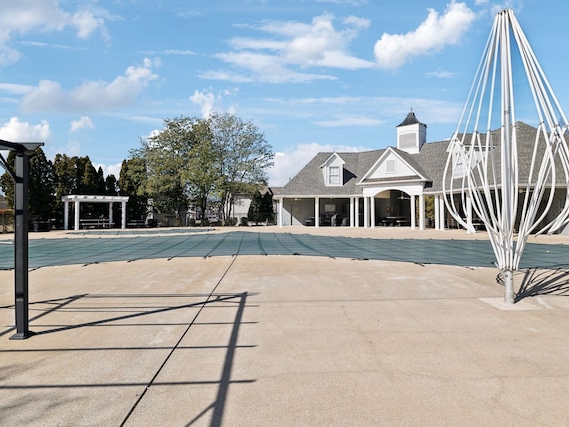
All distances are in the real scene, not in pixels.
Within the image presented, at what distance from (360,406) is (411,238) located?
649 inches

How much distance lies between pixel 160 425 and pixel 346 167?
32.9 metres

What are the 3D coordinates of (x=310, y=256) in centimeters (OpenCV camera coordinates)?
(72, 119, 1220)

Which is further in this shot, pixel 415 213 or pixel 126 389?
pixel 415 213

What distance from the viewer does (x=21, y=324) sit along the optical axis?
15.5 feet

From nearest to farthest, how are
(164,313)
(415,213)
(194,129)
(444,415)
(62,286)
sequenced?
1. (444,415)
2. (164,313)
3. (62,286)
4. (415,213)
5. (194,129)

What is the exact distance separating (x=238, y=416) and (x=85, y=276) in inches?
282

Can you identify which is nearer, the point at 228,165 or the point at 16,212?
the point at 16,212

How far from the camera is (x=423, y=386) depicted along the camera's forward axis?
349 centimetres

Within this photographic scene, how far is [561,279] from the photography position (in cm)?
869

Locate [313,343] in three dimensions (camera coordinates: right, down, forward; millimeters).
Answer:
(303, 1367, 4616)

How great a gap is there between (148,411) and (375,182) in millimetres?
27363

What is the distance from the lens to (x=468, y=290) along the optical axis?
24.6 ft

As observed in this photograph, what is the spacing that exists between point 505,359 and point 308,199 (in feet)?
100

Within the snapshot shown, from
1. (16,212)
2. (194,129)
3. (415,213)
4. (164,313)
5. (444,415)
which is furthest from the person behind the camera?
(194,129)

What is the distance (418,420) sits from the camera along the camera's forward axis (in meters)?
2.92

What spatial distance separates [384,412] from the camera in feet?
9.95

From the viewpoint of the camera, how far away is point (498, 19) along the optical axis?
24.4 feet

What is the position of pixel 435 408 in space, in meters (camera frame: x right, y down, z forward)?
(1.06, 1.37, 3.10)

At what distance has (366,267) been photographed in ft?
33.4

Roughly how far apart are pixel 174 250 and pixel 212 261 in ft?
9.87

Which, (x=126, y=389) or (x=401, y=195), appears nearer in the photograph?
(x=126, y=389)

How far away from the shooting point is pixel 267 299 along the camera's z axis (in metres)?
6.83
